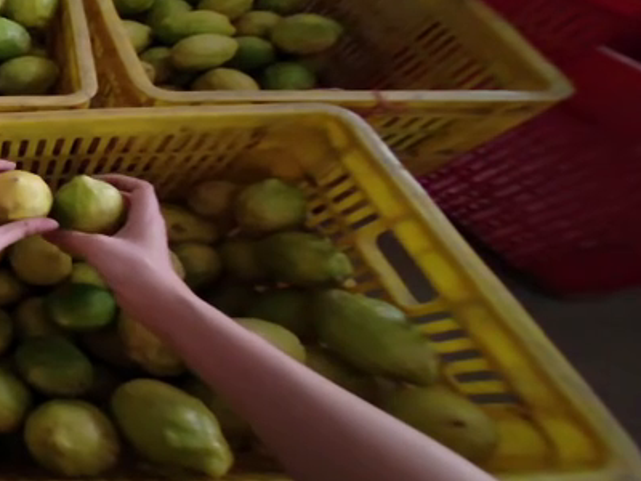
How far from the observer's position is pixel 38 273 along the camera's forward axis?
0.429 meters

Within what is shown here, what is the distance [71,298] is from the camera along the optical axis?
1.404 feet

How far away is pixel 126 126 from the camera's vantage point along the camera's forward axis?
0.441 metres

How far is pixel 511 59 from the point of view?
2.252 ft

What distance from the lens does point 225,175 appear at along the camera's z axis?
58.2 centimetres

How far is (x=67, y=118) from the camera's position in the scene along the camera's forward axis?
40.6 centimetres

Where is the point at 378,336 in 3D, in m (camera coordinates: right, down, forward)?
(0.035, 0.086, 0.466)

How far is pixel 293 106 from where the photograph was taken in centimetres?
51.5

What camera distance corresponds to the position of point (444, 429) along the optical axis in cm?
43.1

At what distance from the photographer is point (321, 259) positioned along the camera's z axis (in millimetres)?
501

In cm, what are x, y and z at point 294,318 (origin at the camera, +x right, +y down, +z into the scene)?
(-1.1, 8.3, 50.8)

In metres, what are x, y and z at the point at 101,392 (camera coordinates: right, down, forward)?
(-0.141, 0.171, 0.438)
